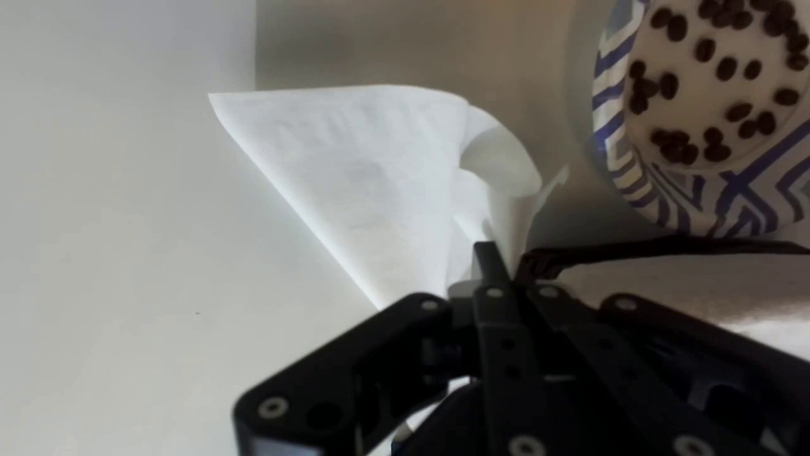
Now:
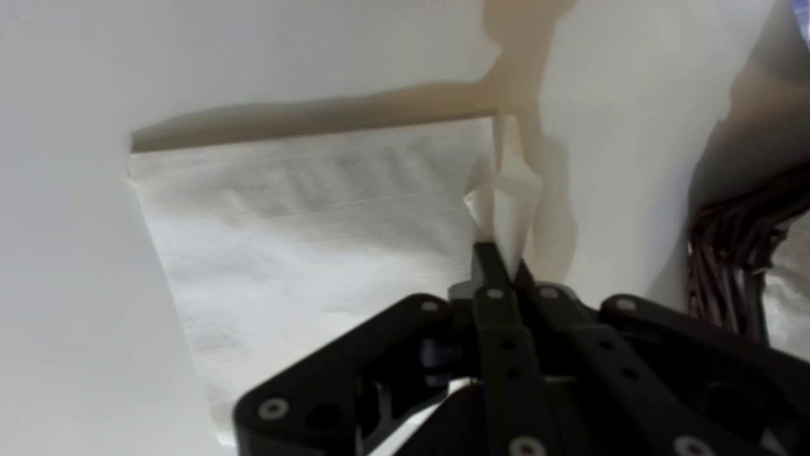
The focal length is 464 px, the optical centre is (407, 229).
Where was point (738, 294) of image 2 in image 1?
hidden
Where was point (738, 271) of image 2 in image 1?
hidden
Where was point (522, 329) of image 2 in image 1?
on the gripper
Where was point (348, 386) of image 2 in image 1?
on the gripper
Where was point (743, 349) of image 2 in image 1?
on the gripper
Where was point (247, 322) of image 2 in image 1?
[176, 263]
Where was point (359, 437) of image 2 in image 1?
on the gripper
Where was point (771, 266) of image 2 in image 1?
hidden
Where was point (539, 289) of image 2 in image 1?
on the gripper
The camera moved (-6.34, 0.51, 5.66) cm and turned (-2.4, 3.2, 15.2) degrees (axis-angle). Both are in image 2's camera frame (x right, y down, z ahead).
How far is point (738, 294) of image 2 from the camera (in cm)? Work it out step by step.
Same point in image 1: hidden, so can't triangulate
Estimated depth ~ 16.6 cm
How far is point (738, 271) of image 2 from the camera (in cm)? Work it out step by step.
Same point in image 1: hidden, so can't triangulate
Estimated depth ~ 16.3 cm
